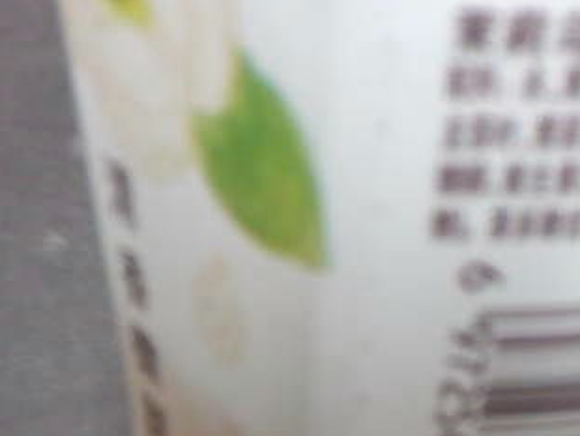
Question: What's the extra depth of the point at [105, 390] beyond the point at [513, 418]? A rough figure will do.
Answer: 12in.

Question: how far is the white label at [455, 221] from the point at [137, 206] in real life
A rough figure will do.
Answer: 1in.

Question: Work out how far the white label at [455, 221] is from the camera's viewpoint. A rough figure will do.
Answer: 2in.

Question: Estimate how far from the lens the point at [272, 88] is. A rough figure will do.
Answer: 2in.

Question: At what distance from the camera does the point at [227, 249] appear? A rough figure will do.
Answer: 2in.

Question: Estimate the distance that separates the point at [513, 418] and the point at [227, 249]. A rough figure will do.
Answer: 1in.

